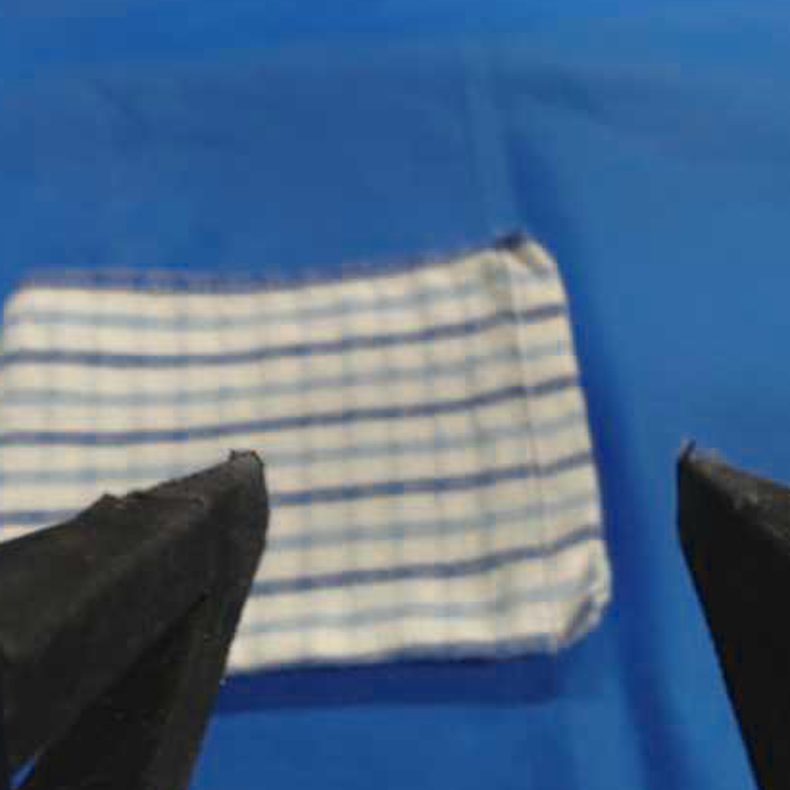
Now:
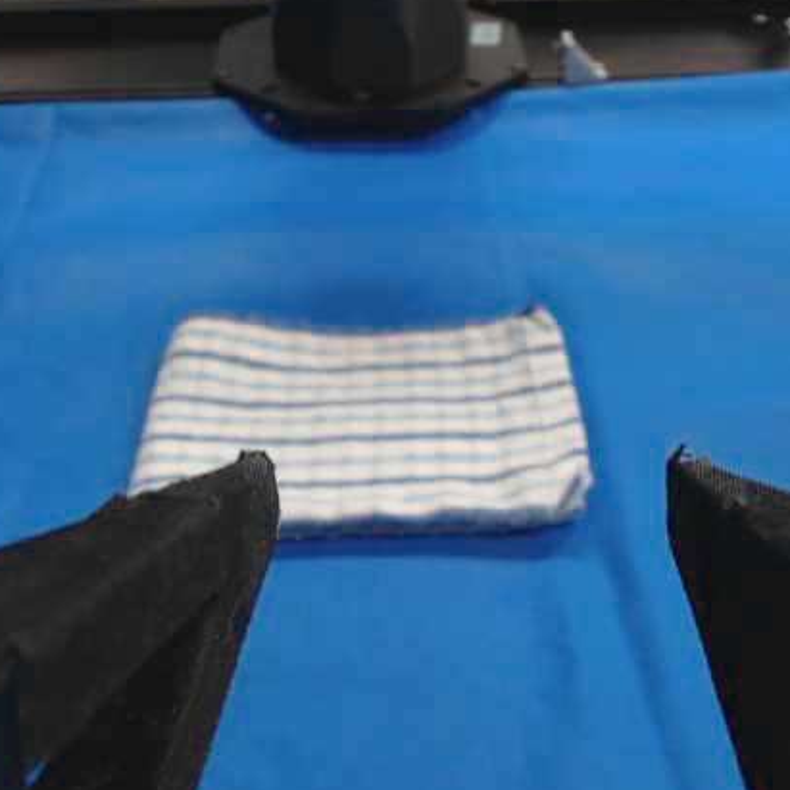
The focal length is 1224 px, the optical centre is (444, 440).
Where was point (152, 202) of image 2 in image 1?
out of view
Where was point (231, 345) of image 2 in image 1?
[88, 330]
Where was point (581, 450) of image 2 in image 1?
[595, 528]
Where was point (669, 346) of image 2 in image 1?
[716, 279]
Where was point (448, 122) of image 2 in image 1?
out of view
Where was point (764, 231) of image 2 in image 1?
out of view
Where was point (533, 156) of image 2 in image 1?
out of view
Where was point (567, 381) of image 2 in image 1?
[573, 379]
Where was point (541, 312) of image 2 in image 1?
[531, 243]
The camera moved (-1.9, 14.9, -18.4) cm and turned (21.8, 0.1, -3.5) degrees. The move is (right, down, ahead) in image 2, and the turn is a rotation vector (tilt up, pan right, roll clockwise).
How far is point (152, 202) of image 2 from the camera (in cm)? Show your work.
Match in image 1: out of view, so can't triangulate
Estimated depth ≈ 68.7 cm
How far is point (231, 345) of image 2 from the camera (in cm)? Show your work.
Match in image 1: (88, 330)
Lens distortion: small
Corrected for the turn = (88, 330) rotated by (-21.8, -0.1, 3.5) degrees = (66, 783)
Parallax in y = 783 − 345 = 438 px
Pixels from centre = 783 − 440 = 343 px
Depth = (focal length × move down − pixels from centre × move ahead) / parallax = (1224 × 14.9 − 343 × (-18.4)) / 438 = (18237.6 − (-6311.2)) / 438 = 24548.8 / 438 = 56.0 cm
